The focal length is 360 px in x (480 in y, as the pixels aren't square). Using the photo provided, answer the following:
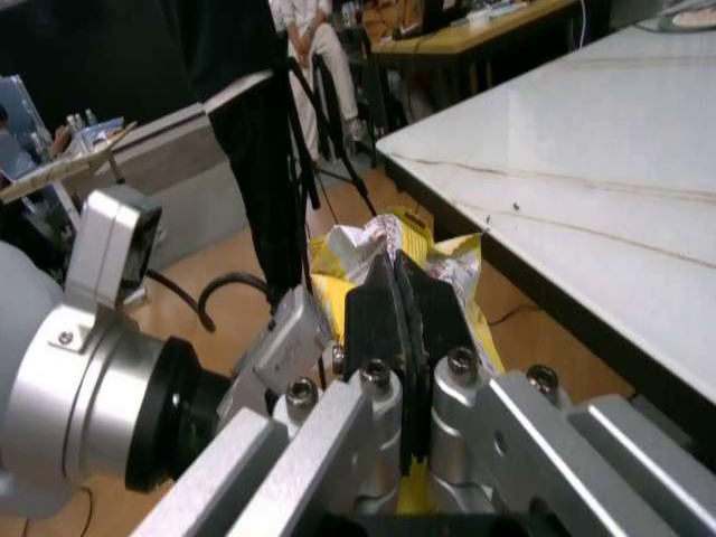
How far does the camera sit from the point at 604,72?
60.3 cm

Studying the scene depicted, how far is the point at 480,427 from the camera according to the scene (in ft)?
0.278

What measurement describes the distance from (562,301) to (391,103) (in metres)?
2.225

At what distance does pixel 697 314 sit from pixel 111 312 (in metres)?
0.351

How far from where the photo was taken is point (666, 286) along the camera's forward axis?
0.821 ft

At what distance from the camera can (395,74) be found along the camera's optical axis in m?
2.210

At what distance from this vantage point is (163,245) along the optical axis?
2.923 metres

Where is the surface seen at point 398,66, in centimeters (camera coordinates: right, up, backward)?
(24.3, 82.4, -199.4)

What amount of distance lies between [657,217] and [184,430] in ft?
1.248

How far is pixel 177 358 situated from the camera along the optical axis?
0.210m

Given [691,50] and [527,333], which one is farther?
[527,333]

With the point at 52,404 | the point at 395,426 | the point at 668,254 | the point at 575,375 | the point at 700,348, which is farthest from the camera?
the point at 575,375

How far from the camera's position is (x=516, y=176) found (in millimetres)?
432

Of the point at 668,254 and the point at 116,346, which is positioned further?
the point at 668,254

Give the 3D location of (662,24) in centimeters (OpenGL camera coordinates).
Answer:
(58.4, 34.3, -68.4)

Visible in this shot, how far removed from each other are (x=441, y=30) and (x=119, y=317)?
6.284 feet

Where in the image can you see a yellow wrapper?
(449, 264)

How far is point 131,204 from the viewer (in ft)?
0.610
